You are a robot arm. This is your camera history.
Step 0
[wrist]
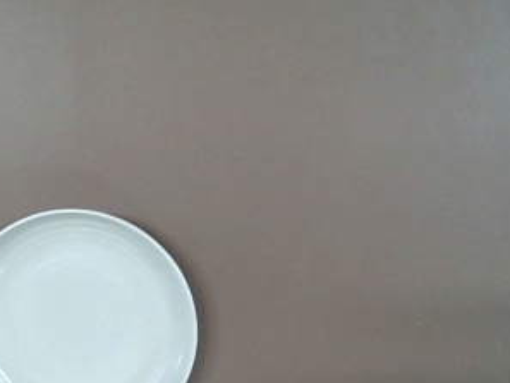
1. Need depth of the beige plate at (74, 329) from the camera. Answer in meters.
0.530 m
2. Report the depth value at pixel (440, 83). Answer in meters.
0.551 m
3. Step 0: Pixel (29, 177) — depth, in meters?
0.528 m
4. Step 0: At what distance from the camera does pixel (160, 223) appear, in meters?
0.538 m
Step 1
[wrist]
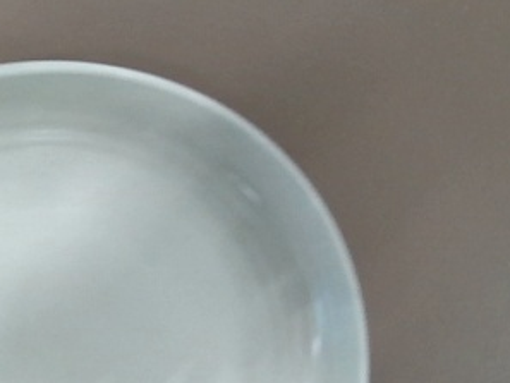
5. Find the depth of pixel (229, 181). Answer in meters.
0.210 m
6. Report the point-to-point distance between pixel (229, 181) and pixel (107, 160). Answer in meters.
0.039 m
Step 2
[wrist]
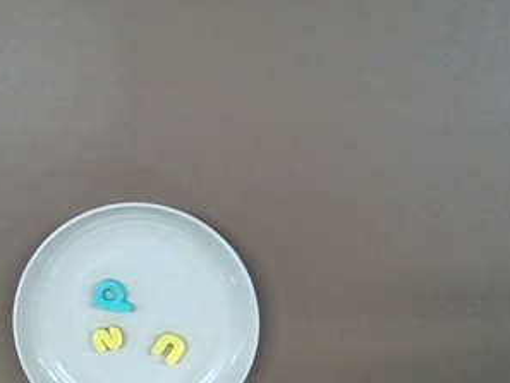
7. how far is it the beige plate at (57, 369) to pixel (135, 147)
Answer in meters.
0.196 m
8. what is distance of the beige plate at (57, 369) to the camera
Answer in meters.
0.530 m
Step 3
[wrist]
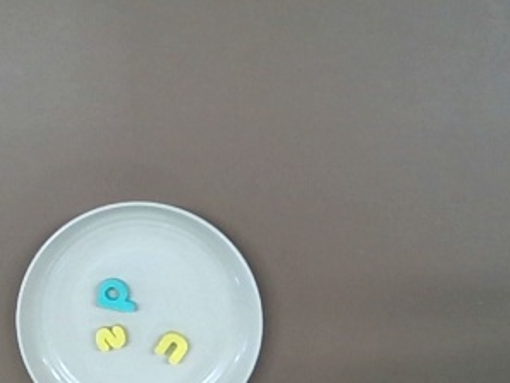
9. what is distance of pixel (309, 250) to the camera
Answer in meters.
0.553 m
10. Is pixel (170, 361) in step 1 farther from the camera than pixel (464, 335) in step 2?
no
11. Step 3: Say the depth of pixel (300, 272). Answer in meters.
0.553 m
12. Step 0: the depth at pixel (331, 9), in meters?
0.542 m
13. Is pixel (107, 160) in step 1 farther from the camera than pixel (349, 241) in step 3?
no
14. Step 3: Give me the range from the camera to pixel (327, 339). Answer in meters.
0.558 m
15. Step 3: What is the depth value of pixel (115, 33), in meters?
0.530 m
